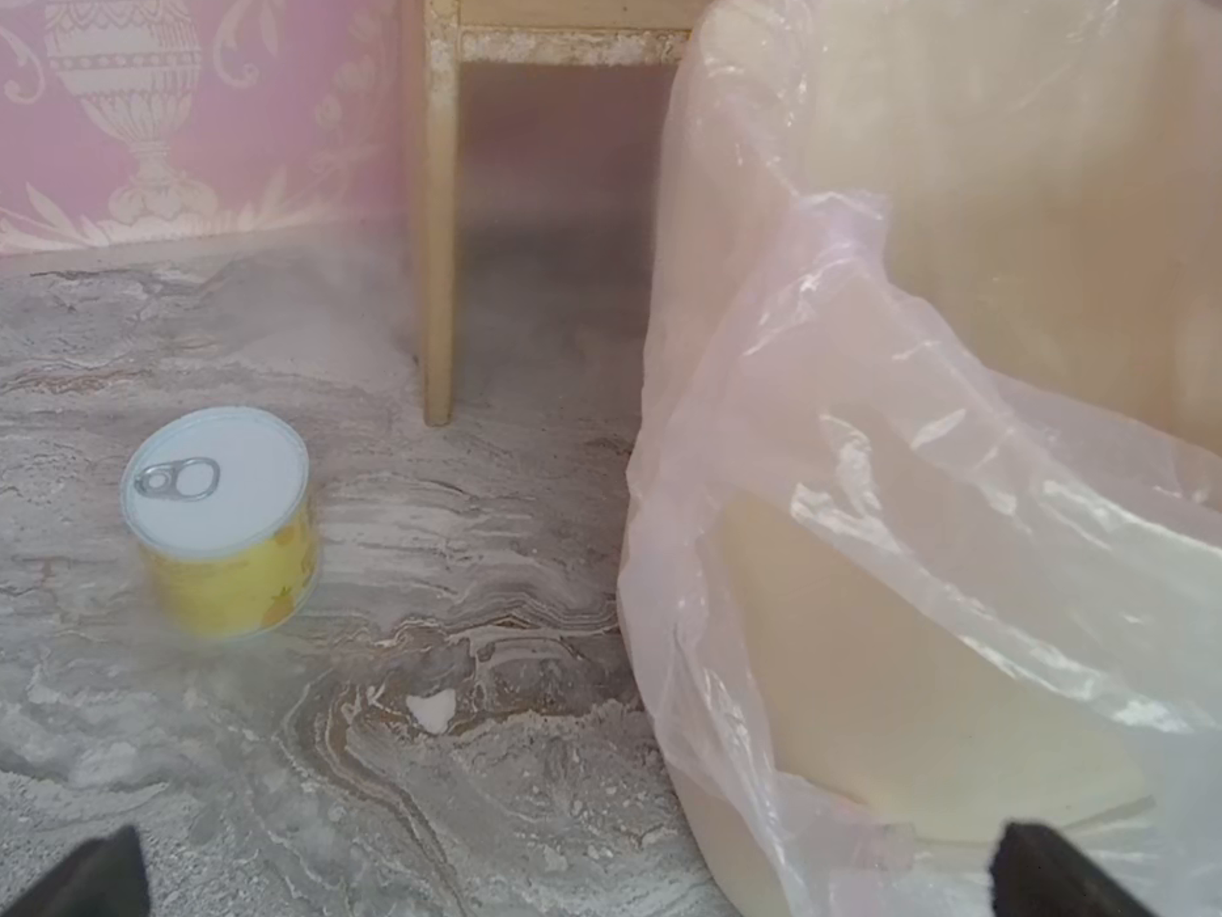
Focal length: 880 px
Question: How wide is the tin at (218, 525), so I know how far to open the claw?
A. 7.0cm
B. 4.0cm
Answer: A

